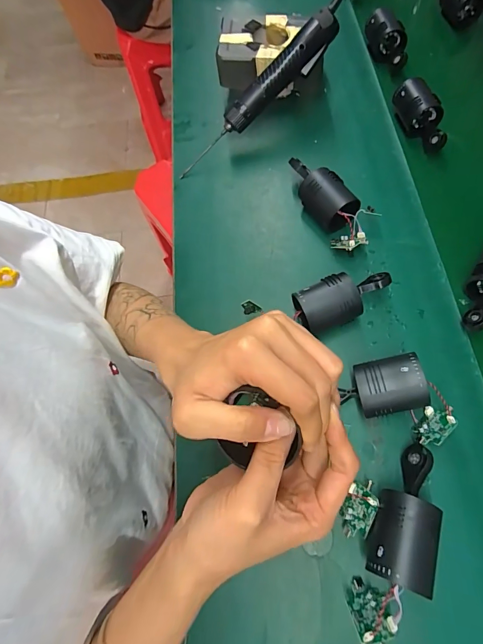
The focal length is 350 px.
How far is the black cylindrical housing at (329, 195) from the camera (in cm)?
46.7
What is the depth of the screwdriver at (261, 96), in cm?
48.9
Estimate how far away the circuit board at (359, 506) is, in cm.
33.4
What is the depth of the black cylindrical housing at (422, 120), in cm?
53.7
